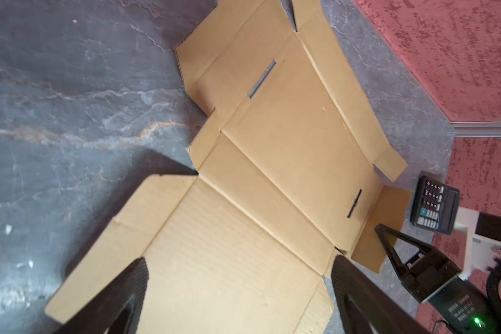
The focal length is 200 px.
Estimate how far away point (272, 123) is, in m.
0.257
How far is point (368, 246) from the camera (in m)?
0.368
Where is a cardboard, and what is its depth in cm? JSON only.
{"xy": [236, 232], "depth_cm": 24.3}
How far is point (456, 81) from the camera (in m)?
0.455
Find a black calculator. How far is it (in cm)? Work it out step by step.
Pixel: (436, 199)
Edge pixels: (429, 229), (441, 183)
Apparent size = √((441 − 429)² + (229 − 183)²) = 48 px
True size ≈ 11.5 cm
Distance from the camera = focal length × true size ÷ apparent size = 200 × 11.5 ÷ 48 = 47.9 cm
